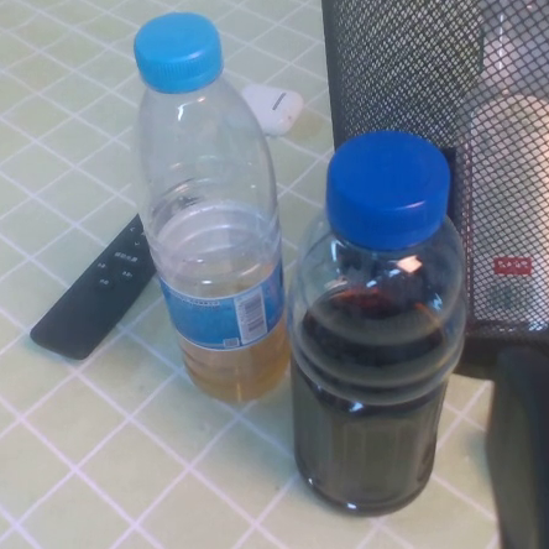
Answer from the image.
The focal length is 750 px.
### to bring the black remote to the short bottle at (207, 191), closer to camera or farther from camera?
Closer.

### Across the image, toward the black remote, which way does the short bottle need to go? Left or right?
Left.

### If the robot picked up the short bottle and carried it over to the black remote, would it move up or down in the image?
Down.

